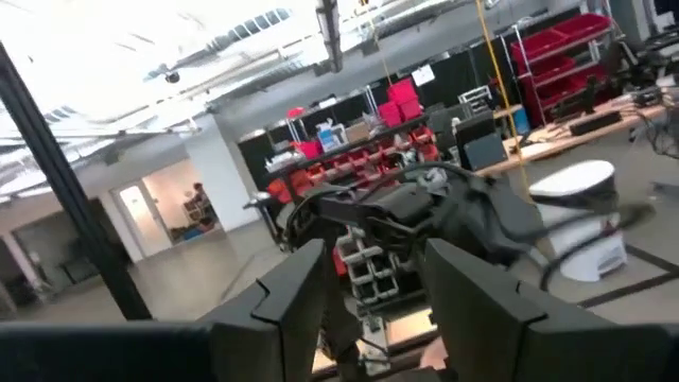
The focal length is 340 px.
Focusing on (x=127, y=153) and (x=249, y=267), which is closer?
(x=249, y=267)

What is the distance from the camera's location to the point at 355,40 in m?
4.661

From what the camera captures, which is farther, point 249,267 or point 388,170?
point 249,267

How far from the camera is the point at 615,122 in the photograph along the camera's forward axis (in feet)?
6.618

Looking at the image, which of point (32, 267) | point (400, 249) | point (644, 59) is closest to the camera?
point (400, 249)

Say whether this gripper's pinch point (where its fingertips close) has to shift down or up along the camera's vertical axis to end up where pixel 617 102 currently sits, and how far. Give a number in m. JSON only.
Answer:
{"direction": "up", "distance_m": 0.632}

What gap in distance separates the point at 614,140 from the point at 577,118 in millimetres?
2110

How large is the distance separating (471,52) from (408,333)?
4674 millimetres

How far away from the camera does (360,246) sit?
92.76 inches

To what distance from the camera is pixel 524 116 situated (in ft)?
14.461

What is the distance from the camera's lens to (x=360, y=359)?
0.736m

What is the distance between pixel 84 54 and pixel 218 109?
171.8 cm

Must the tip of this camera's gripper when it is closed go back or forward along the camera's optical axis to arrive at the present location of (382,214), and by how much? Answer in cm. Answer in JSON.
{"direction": "forward", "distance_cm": 24.7}

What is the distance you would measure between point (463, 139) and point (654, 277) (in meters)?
1.251

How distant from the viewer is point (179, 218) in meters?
5.011

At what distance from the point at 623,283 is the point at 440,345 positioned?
6.016 feet

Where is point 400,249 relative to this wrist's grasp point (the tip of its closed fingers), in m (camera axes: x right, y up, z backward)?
(0.048, -0.037, -0.233)

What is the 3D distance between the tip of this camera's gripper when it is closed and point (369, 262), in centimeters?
229.3

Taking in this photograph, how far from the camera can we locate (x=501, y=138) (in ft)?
7.101

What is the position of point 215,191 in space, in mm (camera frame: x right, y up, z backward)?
(-1858, 32, -5081)

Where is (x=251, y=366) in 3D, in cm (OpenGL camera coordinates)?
(-1.2, -2.3, -4.5)

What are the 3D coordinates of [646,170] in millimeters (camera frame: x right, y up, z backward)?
(2656, 204, -2957)

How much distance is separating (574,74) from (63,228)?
265.89 inches

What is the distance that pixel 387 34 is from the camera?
463.6 cm

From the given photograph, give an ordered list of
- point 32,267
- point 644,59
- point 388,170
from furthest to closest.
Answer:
point 32,267
point 644,59
point 388,170

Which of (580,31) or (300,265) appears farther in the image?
(580,31)

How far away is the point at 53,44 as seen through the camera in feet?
10.446
